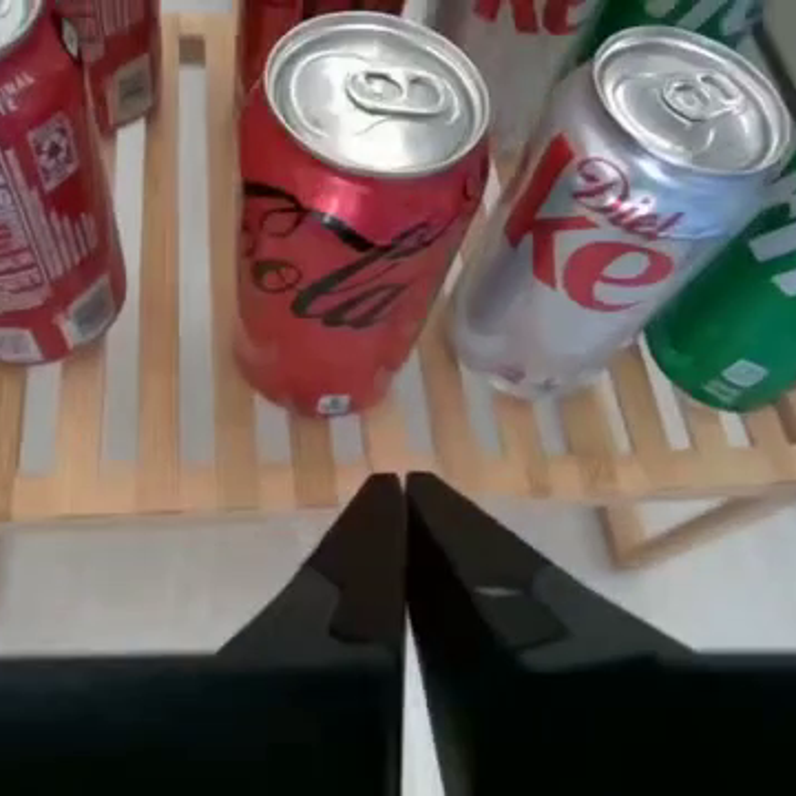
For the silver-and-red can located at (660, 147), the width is 6.0cm.
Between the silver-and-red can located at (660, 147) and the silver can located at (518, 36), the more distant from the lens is the silver can.
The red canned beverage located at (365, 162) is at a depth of 15.9cm.
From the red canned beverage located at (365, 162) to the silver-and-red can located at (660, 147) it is 7.7cm.
